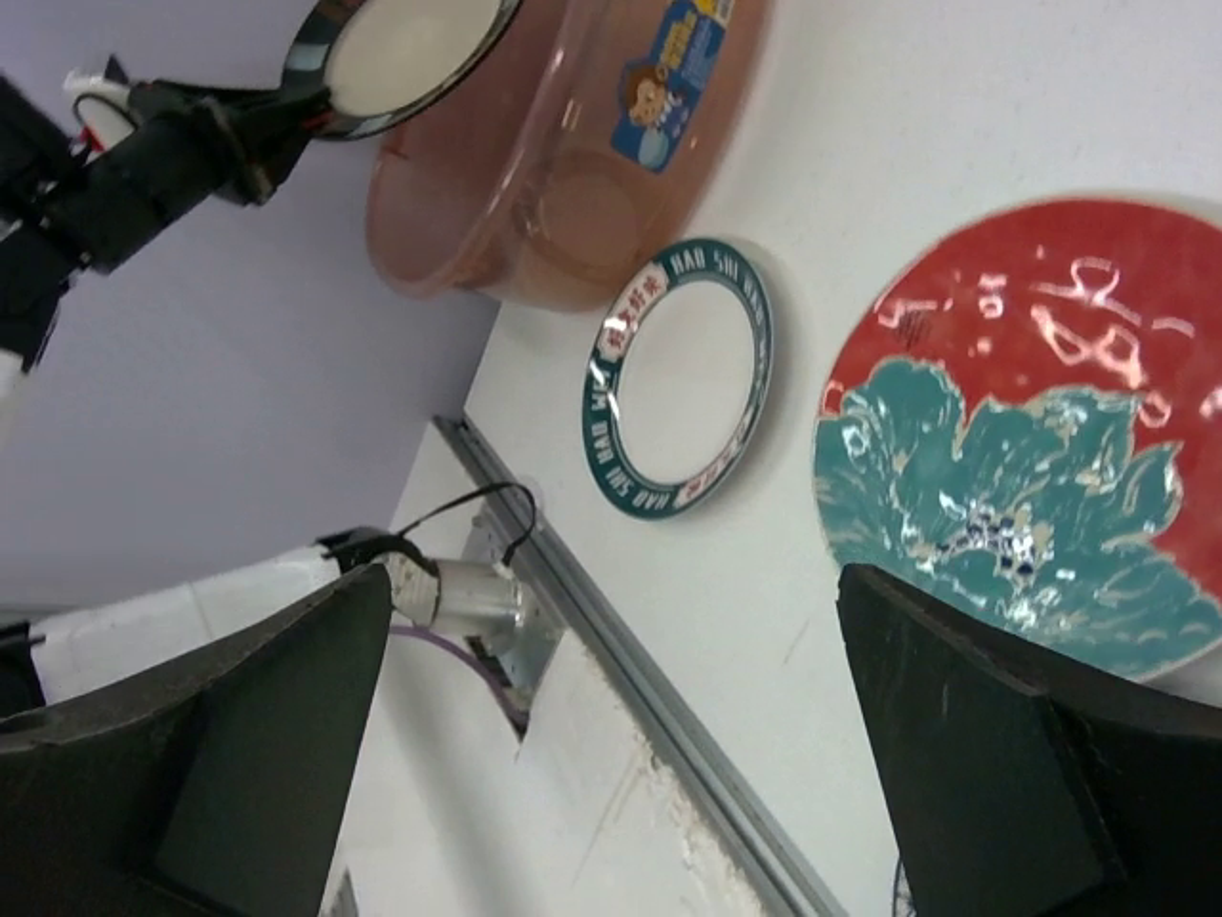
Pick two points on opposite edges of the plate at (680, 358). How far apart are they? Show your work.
Physical size ≈ 19.7 cm
Edge pixels: (635, 517), (719, 241)
Size in pixels = √((719 − 635)² + (517 − 241)²) = 288 px
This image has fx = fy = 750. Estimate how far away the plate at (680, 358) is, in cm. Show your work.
Depth = focal length × physical size ÷ size in pixels = 750 × 19.7 ÷ 288 = 51.3 cm
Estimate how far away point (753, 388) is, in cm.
46.9
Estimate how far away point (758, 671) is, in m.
0.445
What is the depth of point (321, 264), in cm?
75.2
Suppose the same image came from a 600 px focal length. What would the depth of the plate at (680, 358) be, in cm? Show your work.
Depth = focal length × physical size ÷ size in pixels = 600 × 19.7 ÷ 288 = 41.0 cm
